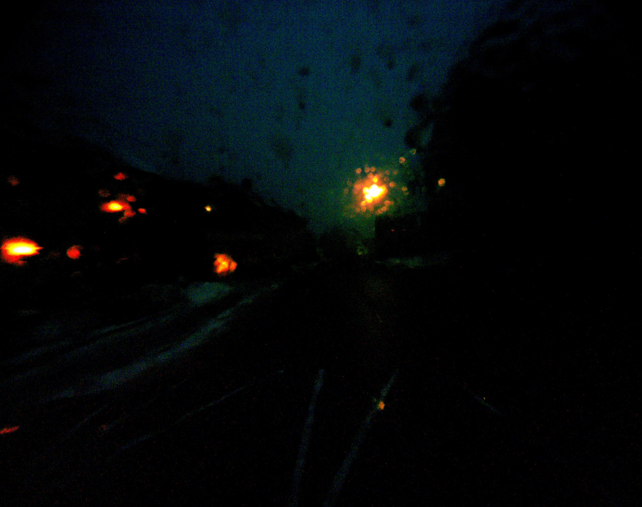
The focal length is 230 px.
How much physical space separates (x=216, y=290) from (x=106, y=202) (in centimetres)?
972

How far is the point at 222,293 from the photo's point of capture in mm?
9025

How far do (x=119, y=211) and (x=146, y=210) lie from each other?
6.12 ft

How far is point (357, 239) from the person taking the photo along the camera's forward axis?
2901 inches

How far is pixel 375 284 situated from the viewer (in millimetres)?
11490

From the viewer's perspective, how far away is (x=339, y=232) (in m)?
68.1

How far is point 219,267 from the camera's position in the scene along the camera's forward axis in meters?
16.2

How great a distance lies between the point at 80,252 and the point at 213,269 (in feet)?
21.0

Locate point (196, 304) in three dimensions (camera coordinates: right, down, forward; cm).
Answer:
(-401, 155, 717)

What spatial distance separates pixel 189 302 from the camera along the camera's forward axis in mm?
8142

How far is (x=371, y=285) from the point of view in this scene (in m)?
11.2

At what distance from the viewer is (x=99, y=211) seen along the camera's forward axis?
12.0 m

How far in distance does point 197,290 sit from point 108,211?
8.19 m

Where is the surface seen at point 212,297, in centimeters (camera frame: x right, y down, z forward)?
(-424, 159, 871)

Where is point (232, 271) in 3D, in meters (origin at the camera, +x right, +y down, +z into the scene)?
(-6.93, 1.23, 17.38)

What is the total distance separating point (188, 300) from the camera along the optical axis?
8394 mm
